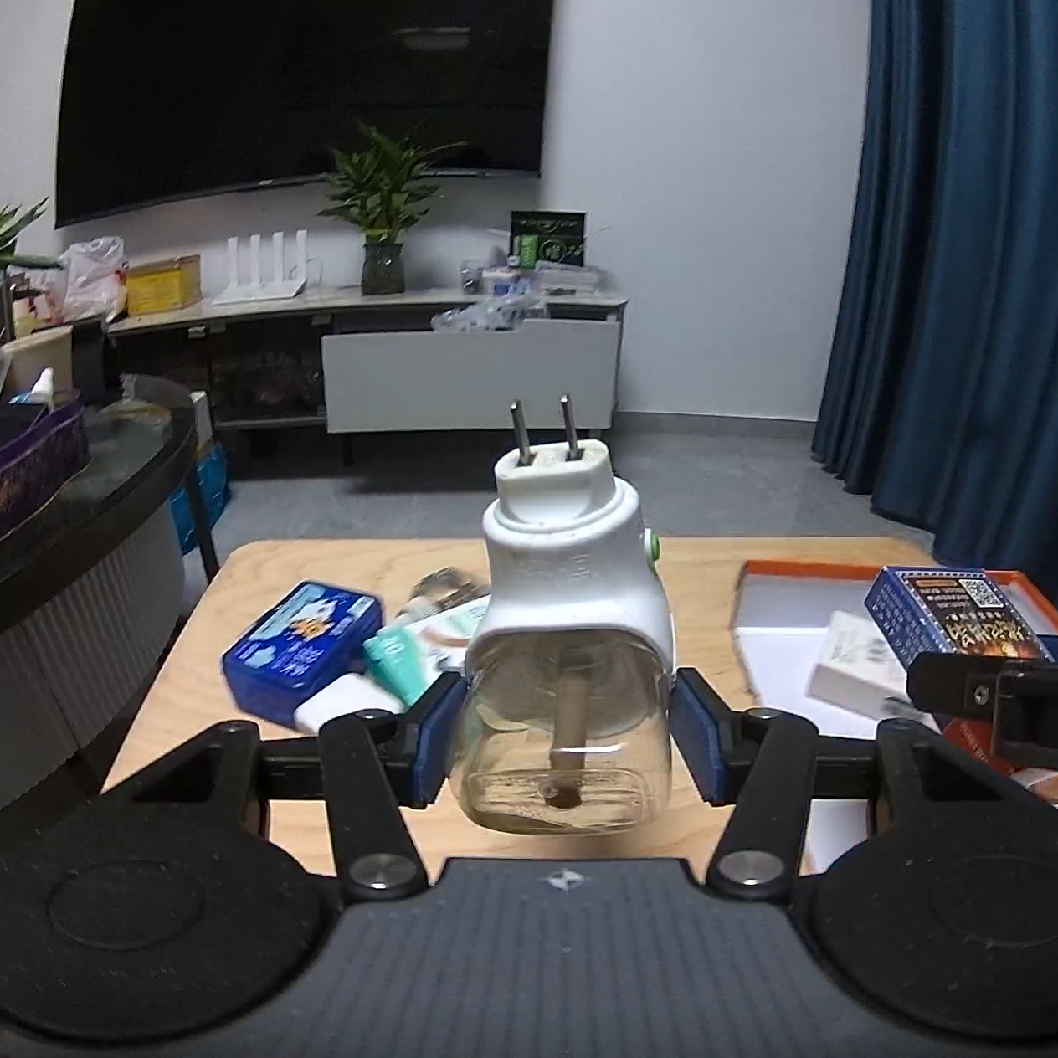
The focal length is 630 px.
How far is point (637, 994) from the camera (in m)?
0.043
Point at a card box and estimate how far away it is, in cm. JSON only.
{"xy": [952, 610], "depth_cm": 17.9}
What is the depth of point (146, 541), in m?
0.532
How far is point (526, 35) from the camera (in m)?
1.165
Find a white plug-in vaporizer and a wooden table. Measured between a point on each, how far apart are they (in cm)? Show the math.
White plug-in vaporizer: pixel (572, 630), depth: about 13.9 cm
Wooden table: pixel (703, 598), depth: about 41.6 cm
Offset across the image: about 9.2 cm
Depth offset = 41.6 - 13.9 = 27.7 cm
Total distance = sqrt(offset across the image^2 + depth offset^2) = sqrt(9.2^2 + 27.7^2) = 29.2 cm
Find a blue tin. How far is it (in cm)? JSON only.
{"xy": [304, 644], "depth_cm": 29.7}
